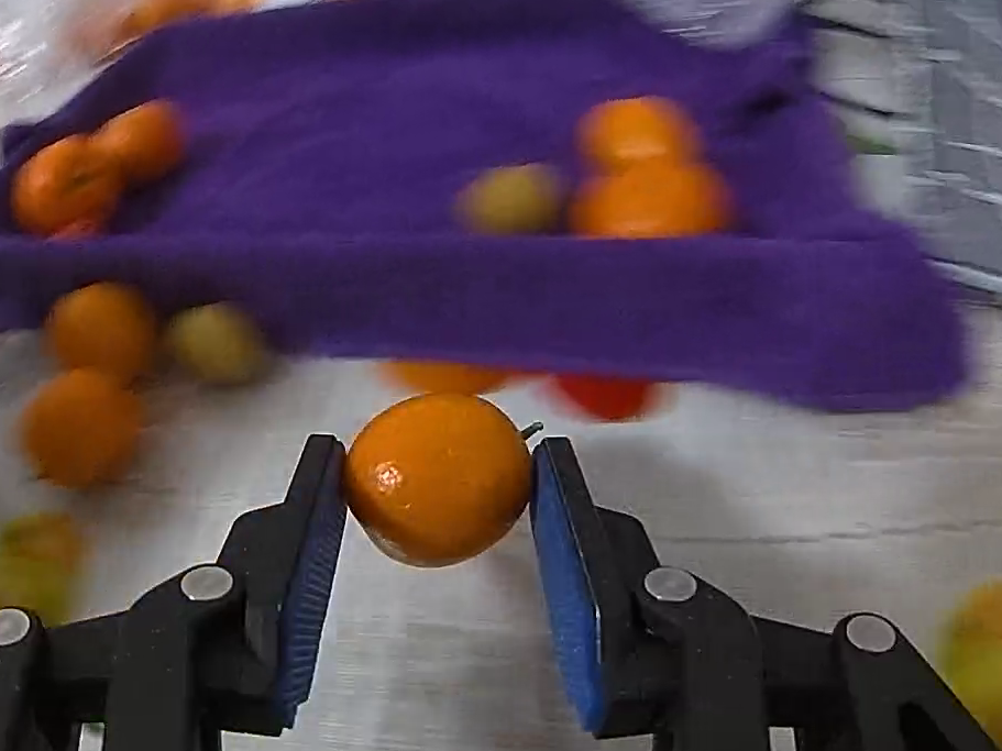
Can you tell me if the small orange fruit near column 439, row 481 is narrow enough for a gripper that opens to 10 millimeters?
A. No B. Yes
A
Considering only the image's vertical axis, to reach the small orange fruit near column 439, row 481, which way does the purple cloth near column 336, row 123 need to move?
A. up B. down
B
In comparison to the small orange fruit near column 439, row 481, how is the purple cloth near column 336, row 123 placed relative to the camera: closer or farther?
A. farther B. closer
A
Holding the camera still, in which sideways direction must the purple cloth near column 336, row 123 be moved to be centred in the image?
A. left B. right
B
